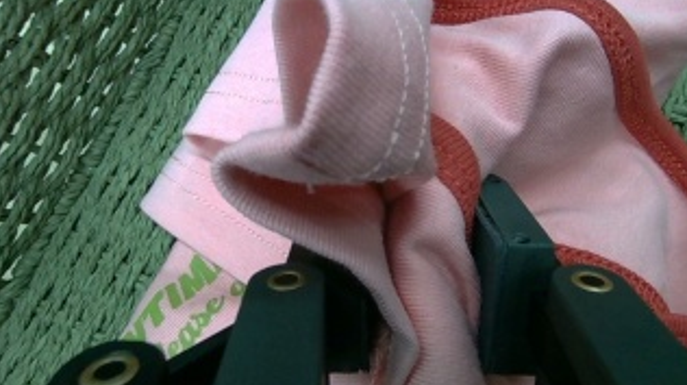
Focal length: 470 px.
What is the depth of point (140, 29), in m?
0.177
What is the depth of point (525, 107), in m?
0.090
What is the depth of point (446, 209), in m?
0.080
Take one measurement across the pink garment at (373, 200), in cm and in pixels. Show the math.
Physical size: about 11.0 cm
Edge pixels: (195, 252), (661, 117)
Size in pixels = sqrt((661 - 195)^2 + (252 - 117)^2) = 485 px
